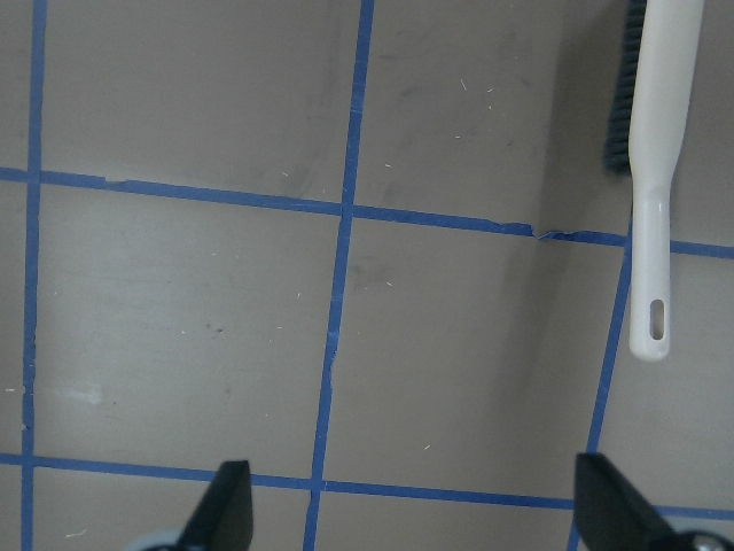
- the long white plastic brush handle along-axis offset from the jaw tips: 22.2 cm
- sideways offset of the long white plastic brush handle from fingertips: Right: 19.1 cm
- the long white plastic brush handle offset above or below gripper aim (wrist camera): Up: 20.4 cm
